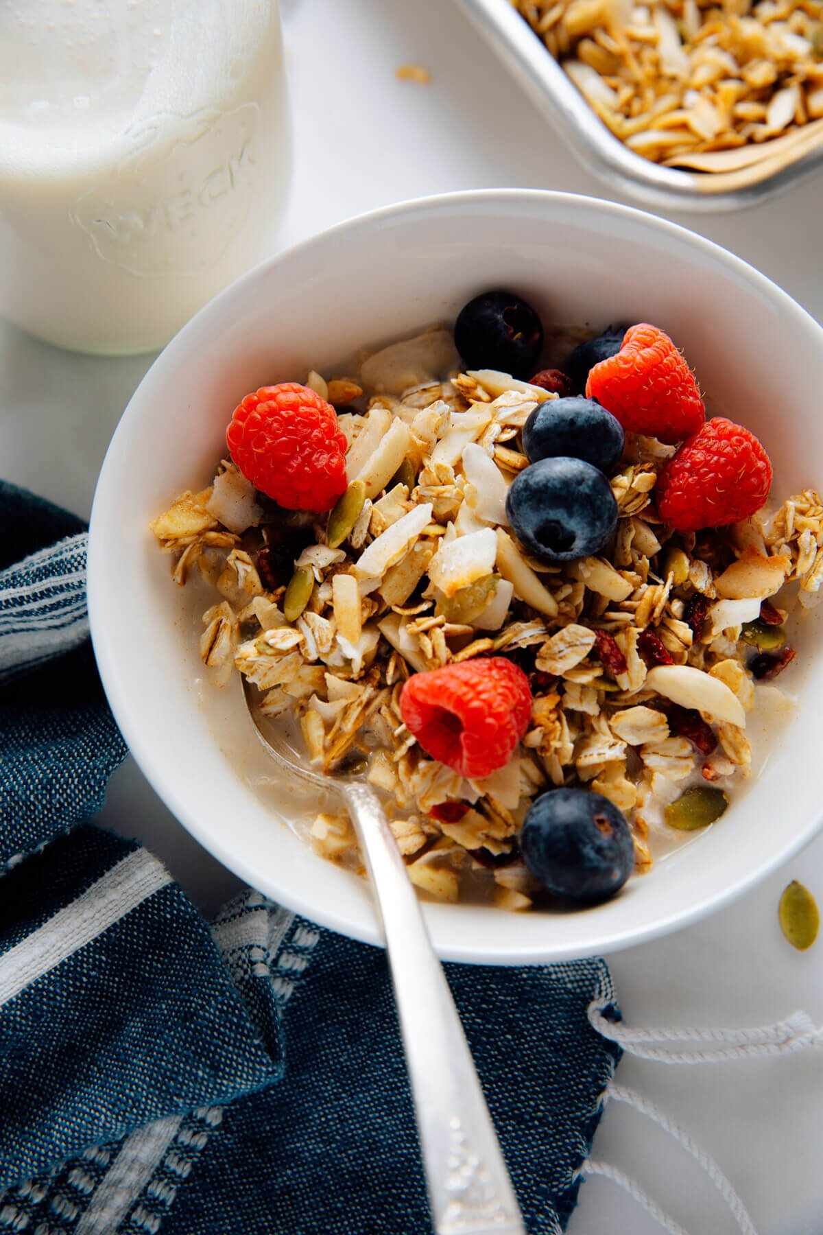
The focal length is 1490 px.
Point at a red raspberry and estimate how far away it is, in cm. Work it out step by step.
Location: (469, 713)
Edge pixels: (401, 715), (531, 710)
Apparent size = sqrt((531 - 401)^2 + (715 - 710)^2) = 130 px
Real size: about 2.0 cm
Depth = focal length * real size / apparent size = 1490 * 2.0 / 130 = 22.9 cm
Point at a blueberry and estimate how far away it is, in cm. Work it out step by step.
Location: (577, 845)
Edge pixels: (535, 799), (618, 888)
Apparent size = sqrt((618 - 535)^2 + (888 - 799)^2) = 122 px
Real size: about 1.9 cm
Depth = focal length * real size / apparent size = 1490 * 1.9 / 122 = 23.2 cm
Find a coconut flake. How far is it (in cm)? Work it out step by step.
Location: (485, 484)
Edge pixels: (470, 442), (497, 523)
Apparent size = sqrt((497 - 470)^2 + (523 - 442)^2) = 85 px
Real size: about 1.4 cm
Depth = focal length * real size / apparent size = 1490 * 1.4 / 85 = 24.5 cm
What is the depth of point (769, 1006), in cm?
29.0
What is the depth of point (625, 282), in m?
0.26
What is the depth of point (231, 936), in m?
0.28
